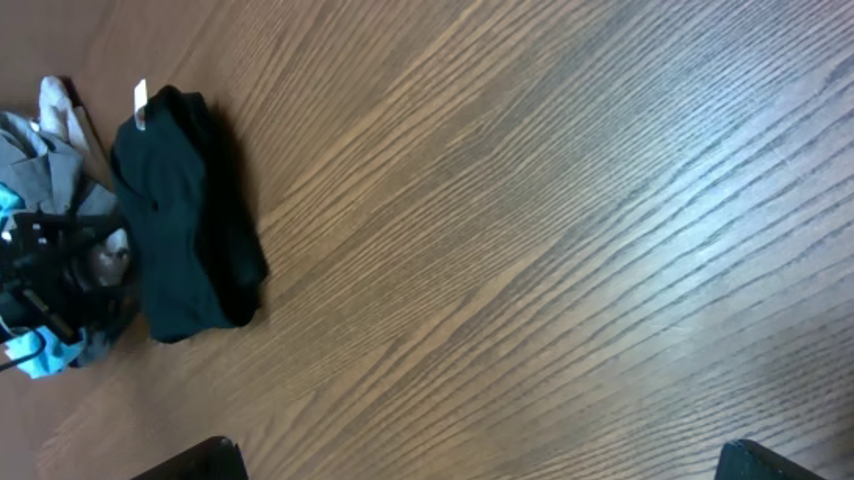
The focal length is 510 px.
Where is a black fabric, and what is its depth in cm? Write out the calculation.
Pixel: (199, 257)
Endpoints: (158, 93), (214, 326)
Size in pixels = sqrt((214 - 158)^2 + (326 - 93)^2) = 240 px
Real size: about 21.8 cm
Distance from the camera = focal length * real size / size in pixels = 510 * 21.8 / 240 = 46.3 cm
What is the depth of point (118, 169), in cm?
51.9
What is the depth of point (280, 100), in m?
0.441
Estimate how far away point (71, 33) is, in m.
0.618
